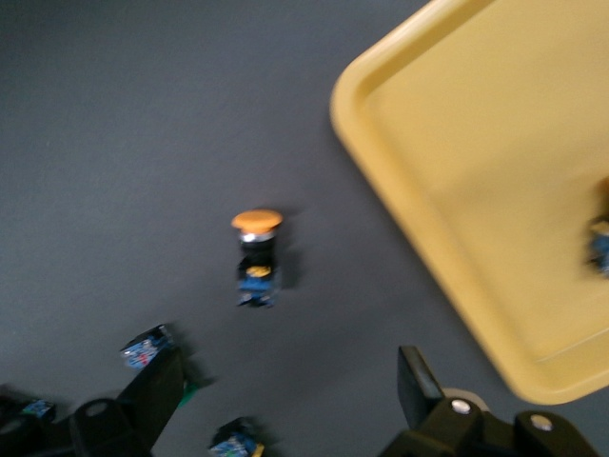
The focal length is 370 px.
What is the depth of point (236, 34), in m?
0.28
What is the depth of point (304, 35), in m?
0.28
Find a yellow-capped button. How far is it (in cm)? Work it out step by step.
Position in the image: (257, 221)
Opposite edges: (232, 221), (281, 221)
Size in the image = 281 - 232 = 49 px
True size ~ 3.9 cm
Distance = focal length * true size / size in the image = 370 * 3.9 / 49 = 29.4 cm
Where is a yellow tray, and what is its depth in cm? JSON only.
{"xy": [470, 116], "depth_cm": 28.0}
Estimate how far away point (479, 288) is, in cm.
30.7
